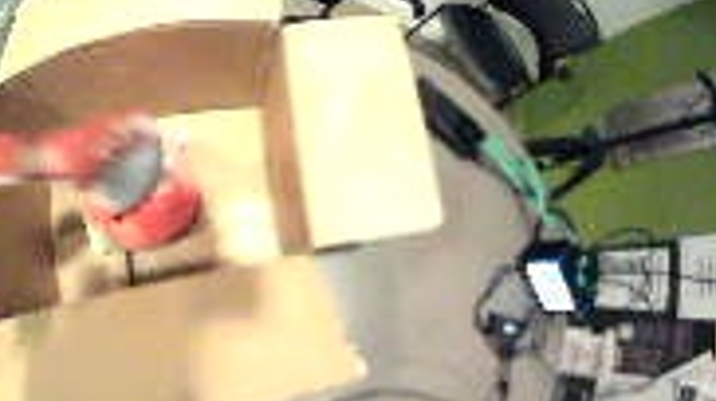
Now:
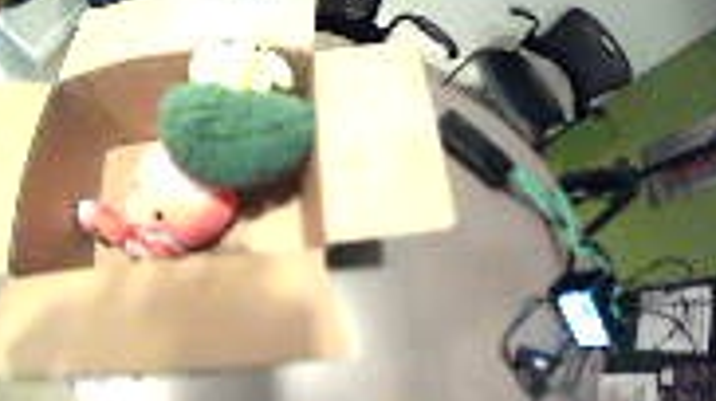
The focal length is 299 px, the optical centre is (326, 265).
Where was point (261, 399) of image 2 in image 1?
hidden
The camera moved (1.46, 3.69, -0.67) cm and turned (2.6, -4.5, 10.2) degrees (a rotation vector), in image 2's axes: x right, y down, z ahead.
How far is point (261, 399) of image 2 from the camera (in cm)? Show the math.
In image 1: hidden, so can't triangulate
Estimated depth ≈ 34.8 cm
